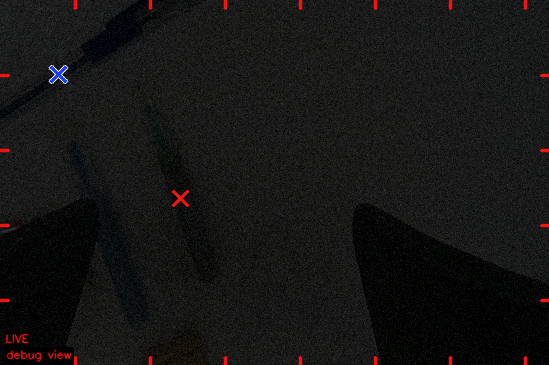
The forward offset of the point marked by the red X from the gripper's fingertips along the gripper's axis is 4.2 cm.
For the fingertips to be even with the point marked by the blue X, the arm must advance 7.5 cm.
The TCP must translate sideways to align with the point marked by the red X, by 2.5 cm left.
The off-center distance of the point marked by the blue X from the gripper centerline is 8.0 cm left.
